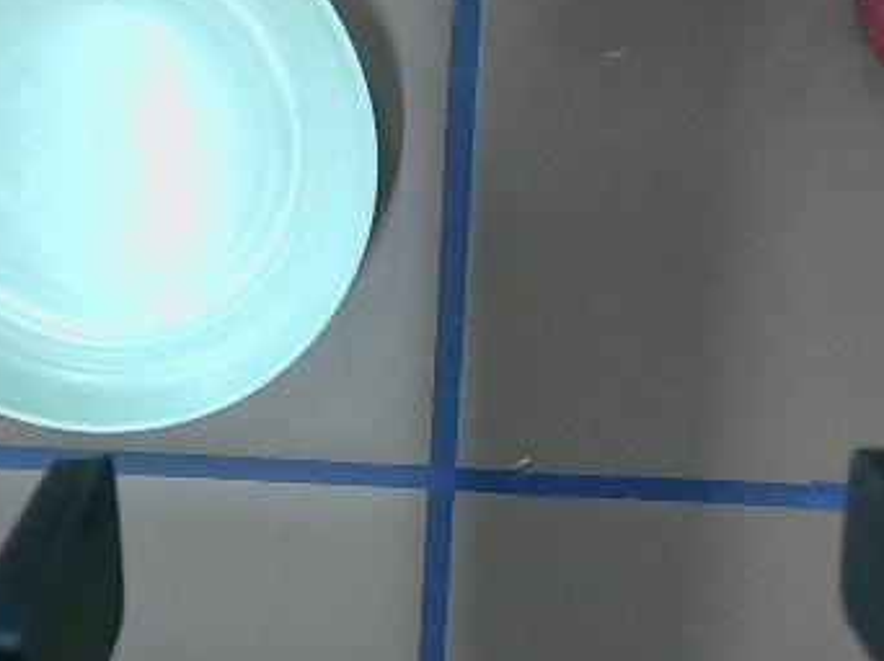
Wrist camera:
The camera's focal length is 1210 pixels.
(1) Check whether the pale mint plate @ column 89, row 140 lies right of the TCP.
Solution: No.
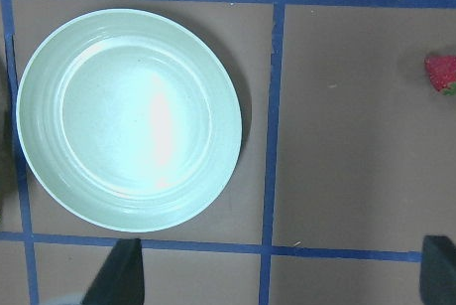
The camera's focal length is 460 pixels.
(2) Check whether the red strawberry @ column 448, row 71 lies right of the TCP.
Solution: Yes.
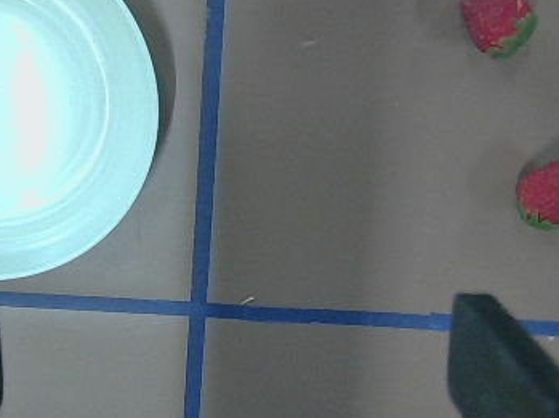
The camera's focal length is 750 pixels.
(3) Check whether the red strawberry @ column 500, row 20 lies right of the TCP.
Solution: Yes.
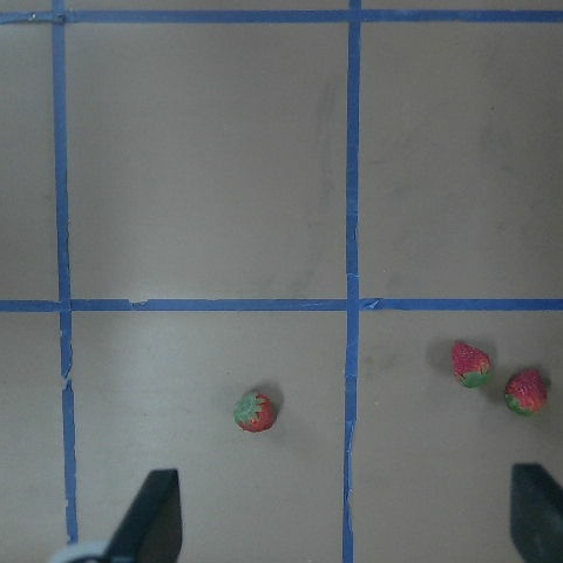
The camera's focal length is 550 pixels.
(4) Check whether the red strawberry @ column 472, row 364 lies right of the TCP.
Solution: Yes.
